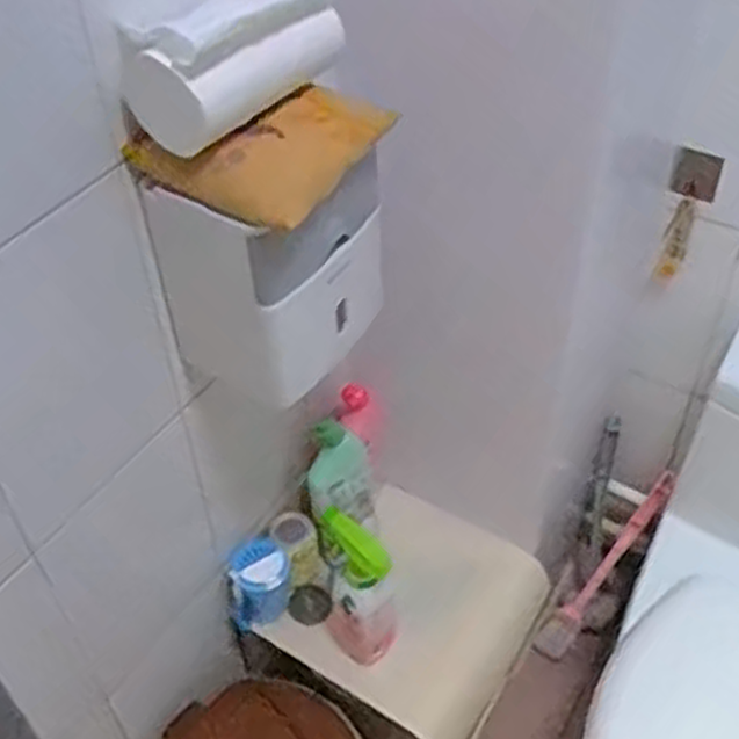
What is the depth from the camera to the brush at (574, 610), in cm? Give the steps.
Edges: (672, 473), (543, 655)
True size parallel to the image plane ≈ 36.6 cm
Size in pixels = √((672 - 543)² + (655 - 473)²) = 223 px
Focal length ≈ 900 px
Distance = focal length · true size / size in pixels = 900 · 36.6 / 223 = 147.7 cm
